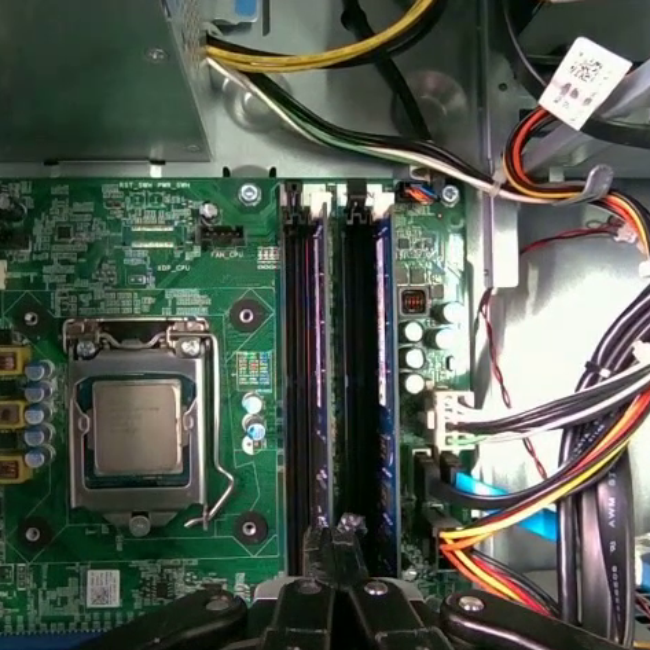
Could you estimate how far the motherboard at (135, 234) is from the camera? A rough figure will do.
Its depth is about 19 cm.
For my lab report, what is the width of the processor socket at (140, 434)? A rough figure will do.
Maybe 3 cm.
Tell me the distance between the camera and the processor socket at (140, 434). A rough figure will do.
About 19 cm.
